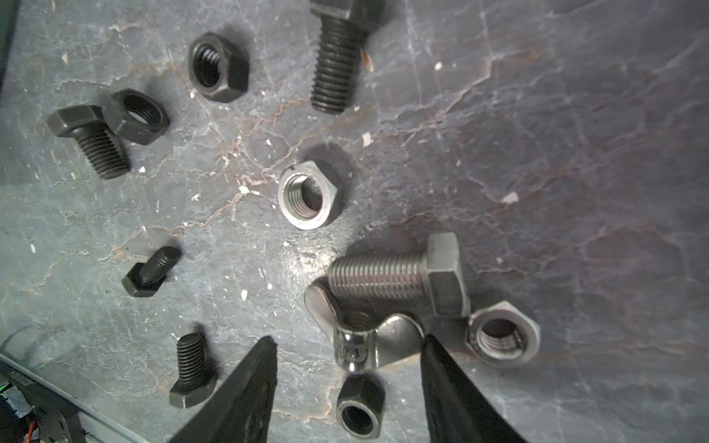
- Relative to the spot at pixel (365, 65), how far back does the spot at pixel (81, 74) sit in centimetres? Return JSON.
- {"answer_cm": 5.3}
- What is the depth value of the spot at pixel (53, 336) in centimetres? Return JSON.
- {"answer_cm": 23.5}
- checking depth order, the spot at pixel (172, 166) or the spot at pixel (348, 79) nearer the camera? Return JSON.
- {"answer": "spot at pixel (348, 79)"}
- Distance of the spot at pixel (360, 148) from the lens in centimetres? Return JSON.
- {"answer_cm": 9.6}
- How far is the spot at pixel (360, 148) away from the spot at pixel (81, 74) in centimetres? Return JSON.
- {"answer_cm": 17.1}
